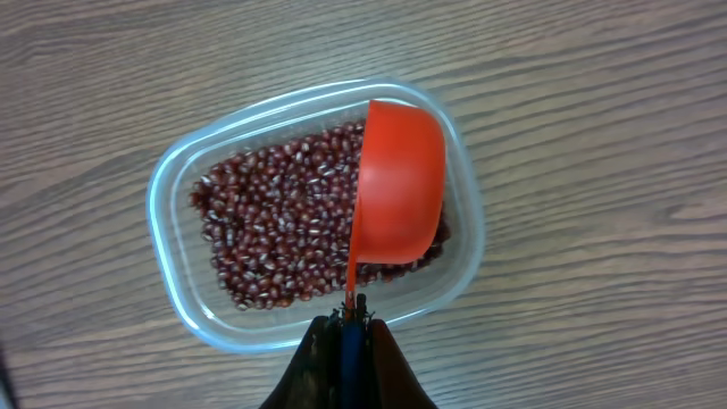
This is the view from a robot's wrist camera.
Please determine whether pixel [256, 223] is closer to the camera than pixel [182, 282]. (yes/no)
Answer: No.
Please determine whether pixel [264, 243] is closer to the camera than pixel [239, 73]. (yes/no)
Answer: Yes.
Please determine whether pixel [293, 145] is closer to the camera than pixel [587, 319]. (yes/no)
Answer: Yes.
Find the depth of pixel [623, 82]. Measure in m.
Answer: 0.232
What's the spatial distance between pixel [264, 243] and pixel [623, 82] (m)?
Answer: 0.244
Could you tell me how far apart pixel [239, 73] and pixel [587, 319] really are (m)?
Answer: 0.284
